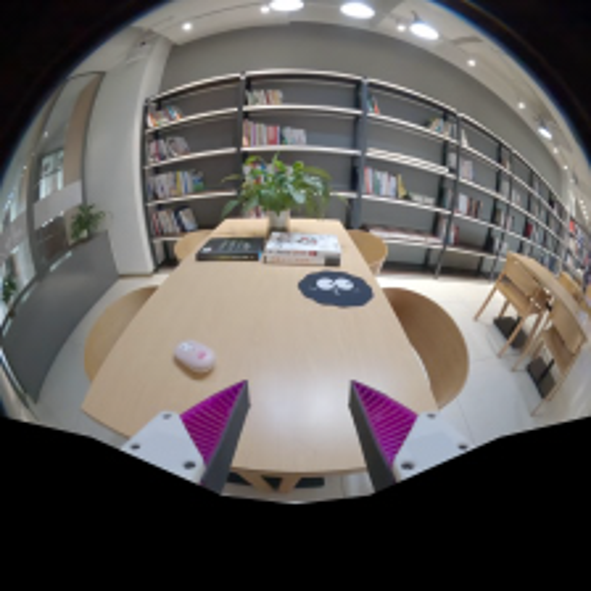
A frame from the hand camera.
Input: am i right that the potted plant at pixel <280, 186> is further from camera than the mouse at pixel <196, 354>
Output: yes
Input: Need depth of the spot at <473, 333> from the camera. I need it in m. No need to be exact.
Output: 1.59 m
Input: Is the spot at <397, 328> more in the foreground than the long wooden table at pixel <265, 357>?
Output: no
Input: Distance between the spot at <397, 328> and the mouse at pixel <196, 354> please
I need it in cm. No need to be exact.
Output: 46 cm
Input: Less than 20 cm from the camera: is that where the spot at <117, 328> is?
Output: no
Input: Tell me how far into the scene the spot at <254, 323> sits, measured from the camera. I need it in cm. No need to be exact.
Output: 53 cm
